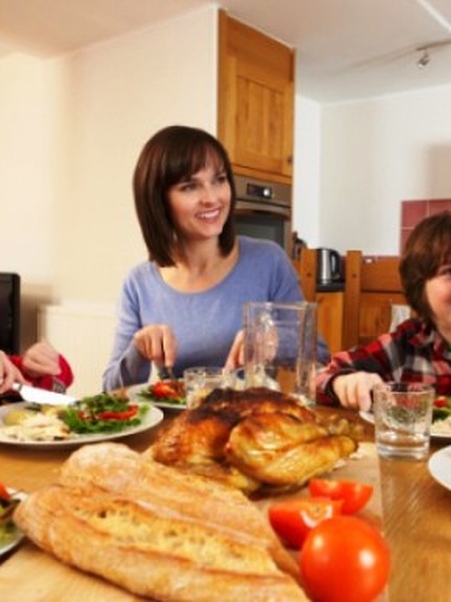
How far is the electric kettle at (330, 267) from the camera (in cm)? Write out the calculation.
Endpoints: (330, 248), (330, 285)
Real size ≈ 30.0 cm
Apparent size = 285 - 248 = 37 px
Focal length ≈ 600 px
Depth = focal length · real size / apparent size = 600 · 30.0 / 37 = 486.5 cm
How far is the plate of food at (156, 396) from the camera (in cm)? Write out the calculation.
Endpoints: (126, 393), (186, 393)
Real size ≈ 13.4 cm
Apparent size = 186 - 126 = 60 px
Depth = focal length · real size / apparent size = 600 · 13.4 / 60 = 134.0 cm
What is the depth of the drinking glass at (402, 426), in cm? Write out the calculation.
Endpoints: (405, 382), (404, 458)
Real size ≈ 12.3 cm
Apparent size = √((405 - 404)² + (458 - 382)²) = 76 px
Depth = focal length · real size / apparent size = 600 · 12.3 / 76 = 97.1 cm
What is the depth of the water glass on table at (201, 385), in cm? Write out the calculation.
Endpoints: (194, 367), (193, 408)
Real size ≈ 7.9 cm
Apparent size = √((194 - 193)² + (408 - 367)²) = 41 px
Depth = focal length · real size / apparent size = 600 · 7.9 / 41 = 115.6 cm
